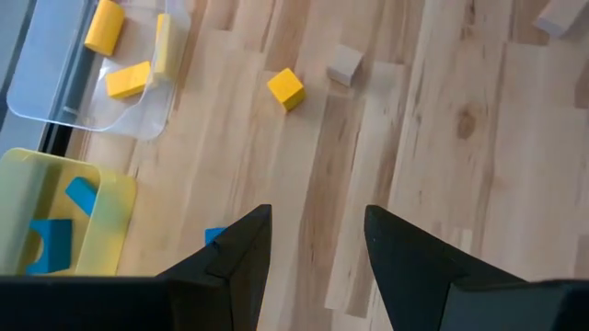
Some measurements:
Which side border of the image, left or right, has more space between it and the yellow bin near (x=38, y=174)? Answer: right
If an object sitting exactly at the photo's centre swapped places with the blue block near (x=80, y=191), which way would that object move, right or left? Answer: left
